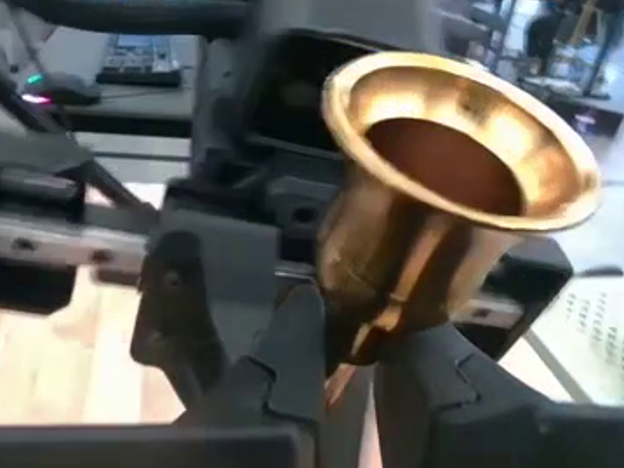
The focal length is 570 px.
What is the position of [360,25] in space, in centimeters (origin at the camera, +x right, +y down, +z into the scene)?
(1.1, -4.9, 13.2)

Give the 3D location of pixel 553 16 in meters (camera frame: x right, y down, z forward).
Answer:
(1.787, -1.613, 4.194)

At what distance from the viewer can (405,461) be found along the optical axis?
0.07 meters

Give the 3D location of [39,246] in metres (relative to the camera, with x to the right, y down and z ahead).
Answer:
(-0.072, 0.003, 0.146)

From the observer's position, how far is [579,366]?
40.4 centimetres

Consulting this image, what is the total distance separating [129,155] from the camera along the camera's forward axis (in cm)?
90.0

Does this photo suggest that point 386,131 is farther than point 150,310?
No

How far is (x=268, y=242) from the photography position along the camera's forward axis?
0.14 meters

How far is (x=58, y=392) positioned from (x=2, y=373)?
5.6 centimetres

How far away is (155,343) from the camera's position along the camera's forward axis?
153mm

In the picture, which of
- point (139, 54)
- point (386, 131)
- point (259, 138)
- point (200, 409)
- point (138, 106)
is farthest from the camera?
point (139, 54)

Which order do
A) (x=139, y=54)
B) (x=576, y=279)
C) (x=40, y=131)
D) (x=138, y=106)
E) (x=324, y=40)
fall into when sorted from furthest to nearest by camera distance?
(x=139, y=54)
(x=138, y=106)
(x=40, y=131)
(x=576, y=279)
(x=324, y=40)

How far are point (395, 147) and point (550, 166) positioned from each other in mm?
22

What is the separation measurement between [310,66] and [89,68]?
96.4 centimetres

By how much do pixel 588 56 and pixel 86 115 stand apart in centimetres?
434.2

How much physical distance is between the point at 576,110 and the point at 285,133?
4499mm

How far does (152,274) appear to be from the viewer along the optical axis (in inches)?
5.50

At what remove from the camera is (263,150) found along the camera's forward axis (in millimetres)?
160

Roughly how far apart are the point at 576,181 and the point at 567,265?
0.11 meters

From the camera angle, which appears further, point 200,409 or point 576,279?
point 576,279

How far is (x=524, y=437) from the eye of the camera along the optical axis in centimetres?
4.3

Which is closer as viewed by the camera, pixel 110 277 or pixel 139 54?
pixel 110 277

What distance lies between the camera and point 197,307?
137 millimetres
